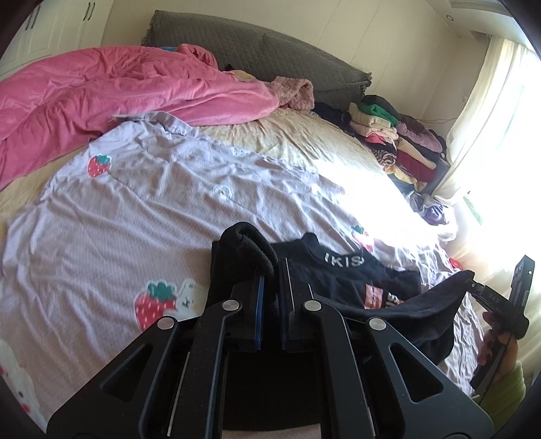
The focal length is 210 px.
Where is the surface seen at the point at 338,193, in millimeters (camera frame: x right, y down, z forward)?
(183, -58, 535)

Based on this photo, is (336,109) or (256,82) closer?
(256,82)

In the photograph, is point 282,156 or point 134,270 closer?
point 134,270

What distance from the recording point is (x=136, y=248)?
0.229m

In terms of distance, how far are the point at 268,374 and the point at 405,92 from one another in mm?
2765

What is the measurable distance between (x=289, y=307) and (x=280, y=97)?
144.9 cm

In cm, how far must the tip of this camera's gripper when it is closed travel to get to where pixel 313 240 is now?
21.5

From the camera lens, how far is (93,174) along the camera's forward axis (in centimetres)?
29.0

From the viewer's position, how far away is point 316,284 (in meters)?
0.270

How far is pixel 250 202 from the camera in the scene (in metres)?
0.362

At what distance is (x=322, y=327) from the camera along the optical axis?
0.061m

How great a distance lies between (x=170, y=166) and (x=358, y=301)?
393mm

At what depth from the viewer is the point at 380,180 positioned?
0.888m

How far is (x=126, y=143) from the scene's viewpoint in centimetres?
38.9

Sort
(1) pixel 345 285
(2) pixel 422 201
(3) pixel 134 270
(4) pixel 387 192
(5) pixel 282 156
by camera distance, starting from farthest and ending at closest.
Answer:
(2) pixel 422 201, (4) pixel 387 192, (5) pixel 282 156, (1) pixel 345 285, (3) pixel 134 270

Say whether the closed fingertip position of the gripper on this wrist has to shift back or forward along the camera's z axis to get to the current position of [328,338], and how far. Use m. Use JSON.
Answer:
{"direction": "back", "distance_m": 0.075}

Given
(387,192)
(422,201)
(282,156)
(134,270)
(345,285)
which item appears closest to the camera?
(134,270)

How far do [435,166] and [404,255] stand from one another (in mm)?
1696

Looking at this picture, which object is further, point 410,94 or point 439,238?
point 410,94

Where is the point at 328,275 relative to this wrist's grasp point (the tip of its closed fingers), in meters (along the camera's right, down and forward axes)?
(0.086, 0.054, 0.158)

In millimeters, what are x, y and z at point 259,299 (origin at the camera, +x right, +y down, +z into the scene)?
(-4, 34, 80)

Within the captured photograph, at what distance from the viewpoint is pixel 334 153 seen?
881 millimetres

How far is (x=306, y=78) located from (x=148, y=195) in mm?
1774

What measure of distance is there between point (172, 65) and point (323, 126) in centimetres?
102.7

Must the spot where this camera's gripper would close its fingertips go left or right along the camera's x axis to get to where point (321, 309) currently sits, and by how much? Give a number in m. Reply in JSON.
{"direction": "right", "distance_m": 0.019}

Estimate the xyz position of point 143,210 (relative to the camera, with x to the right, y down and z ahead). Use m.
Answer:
(-0.191, -0.007, 0.275)

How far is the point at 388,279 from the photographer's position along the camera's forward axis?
336 millimetres
